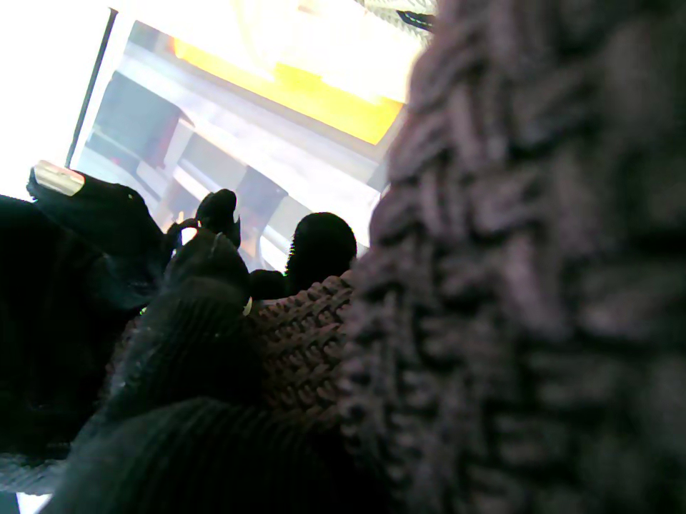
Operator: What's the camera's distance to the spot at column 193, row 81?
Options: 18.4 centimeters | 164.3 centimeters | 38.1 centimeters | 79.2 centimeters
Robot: 79.2 centimeters
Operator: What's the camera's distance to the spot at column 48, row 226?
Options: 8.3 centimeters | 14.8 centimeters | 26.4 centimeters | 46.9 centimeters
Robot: 14.8 centimeters
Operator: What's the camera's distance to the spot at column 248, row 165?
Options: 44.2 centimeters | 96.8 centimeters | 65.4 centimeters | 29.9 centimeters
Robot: 65.4 centimeters
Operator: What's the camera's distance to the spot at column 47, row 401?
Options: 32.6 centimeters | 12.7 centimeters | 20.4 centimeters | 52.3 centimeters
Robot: 12.7 centimeters
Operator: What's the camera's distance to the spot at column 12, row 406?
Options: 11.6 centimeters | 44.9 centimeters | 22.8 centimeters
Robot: 11.6 centimeters
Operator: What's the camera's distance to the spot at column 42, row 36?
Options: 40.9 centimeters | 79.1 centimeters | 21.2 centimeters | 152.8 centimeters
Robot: 79.1 centimeters
